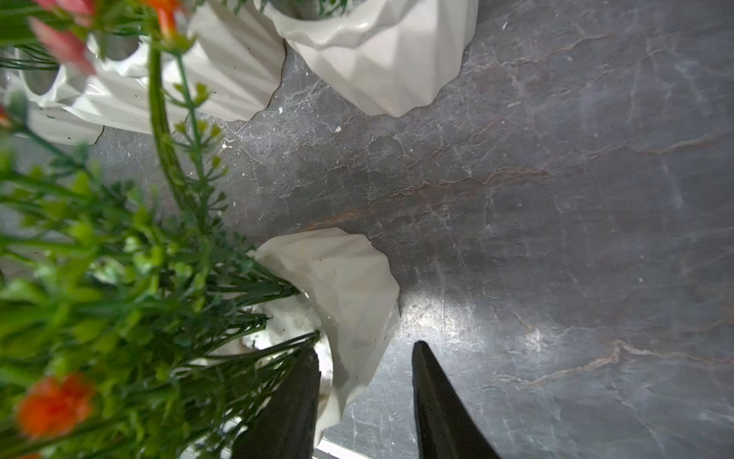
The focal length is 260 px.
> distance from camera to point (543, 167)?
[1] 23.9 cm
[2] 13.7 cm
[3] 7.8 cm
[2]
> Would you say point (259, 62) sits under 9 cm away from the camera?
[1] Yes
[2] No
[2]
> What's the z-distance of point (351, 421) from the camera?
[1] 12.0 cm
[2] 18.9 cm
[2]
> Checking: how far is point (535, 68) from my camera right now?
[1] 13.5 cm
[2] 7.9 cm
[1]
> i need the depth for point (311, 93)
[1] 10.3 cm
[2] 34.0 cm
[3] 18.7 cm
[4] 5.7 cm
[3]
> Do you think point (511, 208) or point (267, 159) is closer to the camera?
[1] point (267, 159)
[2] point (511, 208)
[2]
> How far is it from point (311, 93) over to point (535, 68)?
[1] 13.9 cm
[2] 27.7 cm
[1]
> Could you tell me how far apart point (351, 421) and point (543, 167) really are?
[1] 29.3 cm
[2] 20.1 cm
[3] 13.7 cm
[2]
